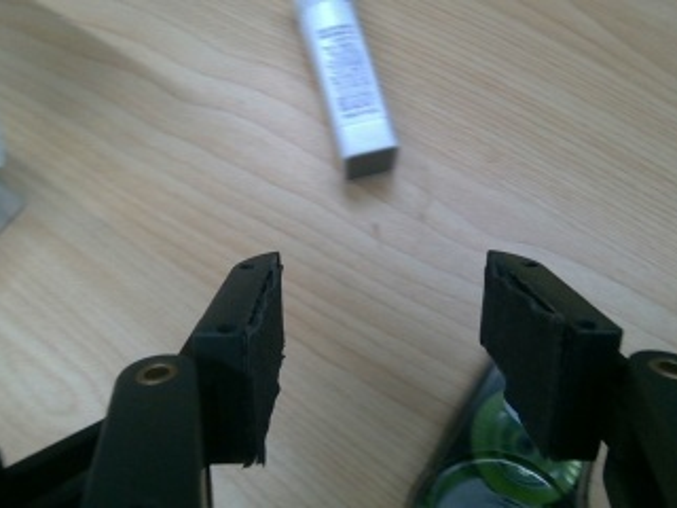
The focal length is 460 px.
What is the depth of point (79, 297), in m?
0.158
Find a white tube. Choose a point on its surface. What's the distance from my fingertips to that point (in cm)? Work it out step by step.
Where the fingertips would meet: pixel (380, 280), depth ~ 11.2 cm
White tube: pixel (345, 83), depth ~ 15.8 cm
Ahead = object depth - fingertip depth = 15.8 - 11.2 = 4.6 cm
Right of the fingertips ~ -0.8 cm
Down from the fingertips ~ -6.5 cm
Distance = sqrt(ahead**2 + right**2 + down**2) = sqrt(4.6**2 + (-0.8)**2 + (-6.5)**2) = 8.0 cm
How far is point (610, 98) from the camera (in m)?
0.179
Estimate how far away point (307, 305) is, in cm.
15.6
